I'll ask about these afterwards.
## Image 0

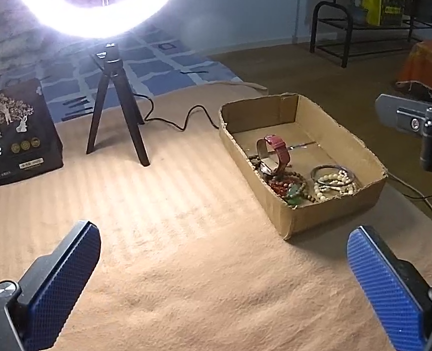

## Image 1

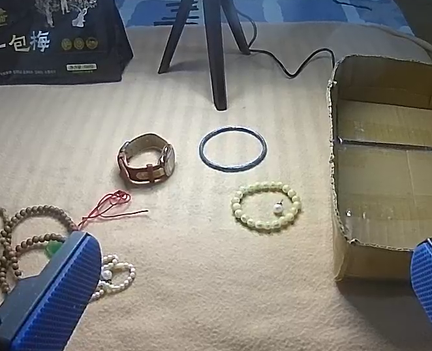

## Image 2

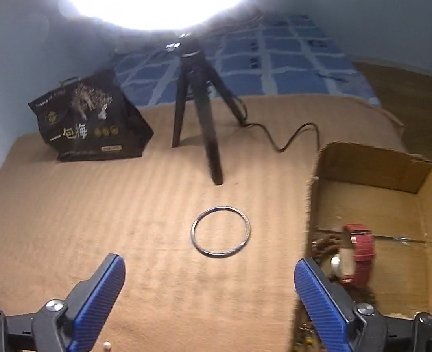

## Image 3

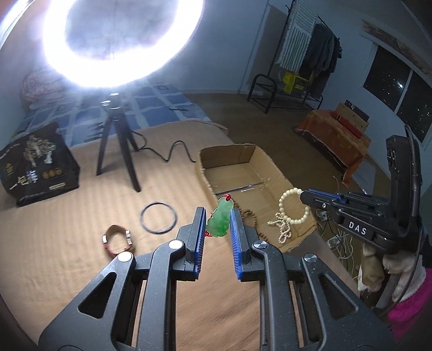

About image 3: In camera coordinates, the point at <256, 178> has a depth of 42.2 centimetres.
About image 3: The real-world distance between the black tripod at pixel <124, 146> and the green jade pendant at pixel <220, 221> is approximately 26.1 centimetres.
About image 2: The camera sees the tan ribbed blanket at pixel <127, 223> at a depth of 31.8 centimetres.
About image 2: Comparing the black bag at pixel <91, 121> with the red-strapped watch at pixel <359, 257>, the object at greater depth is the black bag.
